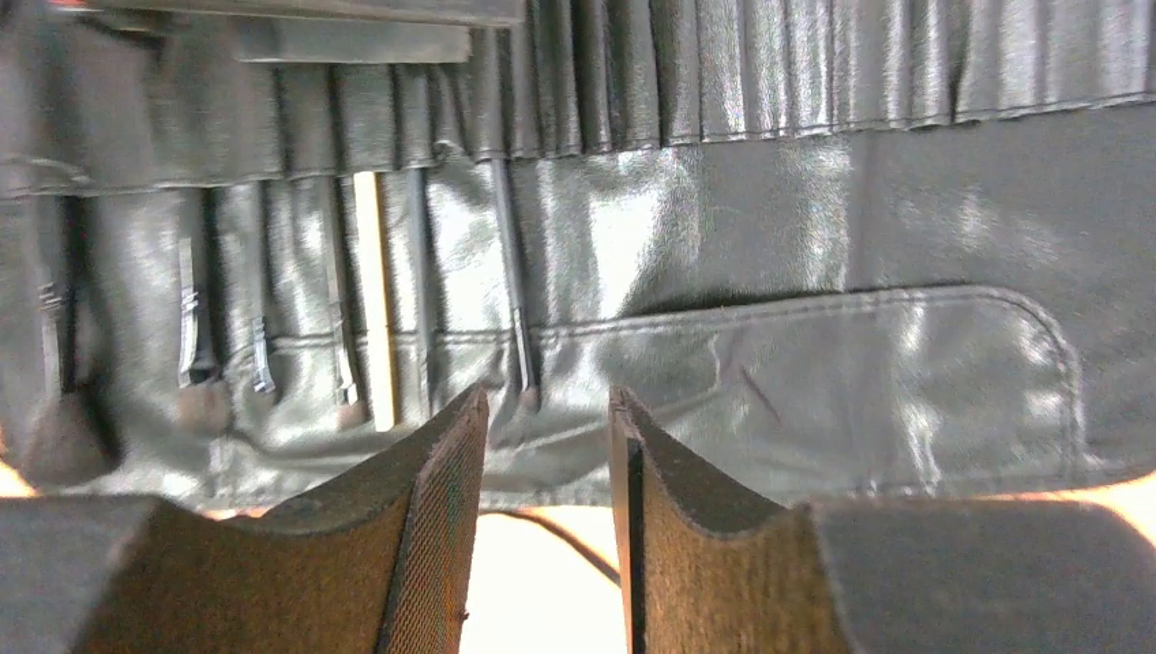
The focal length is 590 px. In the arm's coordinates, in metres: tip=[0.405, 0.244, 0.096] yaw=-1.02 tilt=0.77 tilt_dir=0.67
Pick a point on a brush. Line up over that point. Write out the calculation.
Brush: pixel (503, 198)
Spot straight below the gripper: (580, 356)
Offset right in the image: about -0.029 m
Offset up in the image: about 0.059 m
Image right, in the arm's axes = (cos(yaw), sin(yaw)) = (cos(-1.02), sin(-1.02)) = (0.523, -0.852)
Image up, in the arm's axes = (-sin(yaw), cos(yaw)) = (0.852, 0.523)
Move = offset right * image right + offset up * image up = -0.029 * (0.523, -0.852) + 0.059 * (0.852, 0.523) = (0.035, 0.056) m
Target = tip + move = (0.405, 0.244) + (0.035, 0.056) = (0.440, 0.300) m
Distance to move = sqrt(0.035^2 + 0.056^2) = 0.066 m
Lined up already (within 0.02 m)? 0.066 >= 0.02, so no
